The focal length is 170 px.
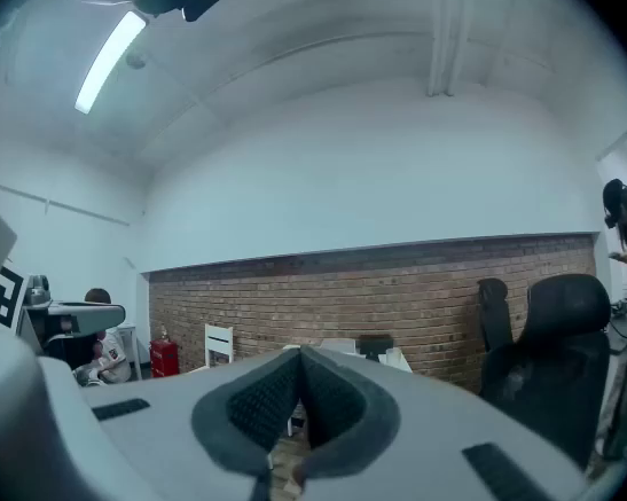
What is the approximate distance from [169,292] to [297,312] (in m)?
1.702

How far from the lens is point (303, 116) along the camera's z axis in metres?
1.381

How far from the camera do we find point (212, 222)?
55.99 inches

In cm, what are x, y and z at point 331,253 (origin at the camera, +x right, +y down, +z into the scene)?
(13.0, 2.3, 122.7)

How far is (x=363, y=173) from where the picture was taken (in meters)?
1.126

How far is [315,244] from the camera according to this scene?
1120mm

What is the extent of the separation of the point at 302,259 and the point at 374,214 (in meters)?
0.591

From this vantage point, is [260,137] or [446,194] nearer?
[446,194]

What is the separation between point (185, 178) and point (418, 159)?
239.5 cm

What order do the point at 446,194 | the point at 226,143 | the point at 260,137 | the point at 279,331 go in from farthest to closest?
1. the point at 226,143
2. the point at 260,137
3. the point at 279,331
4. the point at 446,194

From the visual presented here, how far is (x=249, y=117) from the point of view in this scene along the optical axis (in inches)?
62.80

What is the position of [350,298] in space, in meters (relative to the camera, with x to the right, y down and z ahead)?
(0.250, 0.321, 1.130)

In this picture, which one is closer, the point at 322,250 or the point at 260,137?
the point at 322,250

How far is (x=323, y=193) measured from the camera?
1174mm

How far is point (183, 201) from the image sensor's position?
5.374 ft

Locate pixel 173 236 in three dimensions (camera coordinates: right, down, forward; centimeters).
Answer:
(-154.3, -17.8, 158.3)

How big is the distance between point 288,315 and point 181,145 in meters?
2.590

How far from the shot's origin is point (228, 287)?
1.418m

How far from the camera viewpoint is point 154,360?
1.331 metres

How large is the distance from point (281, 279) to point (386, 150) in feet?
4.002

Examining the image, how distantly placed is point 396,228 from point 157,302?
2.766 meters

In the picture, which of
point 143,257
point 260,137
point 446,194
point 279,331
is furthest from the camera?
point 143,257

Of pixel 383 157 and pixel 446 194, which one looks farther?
pixel 383 157
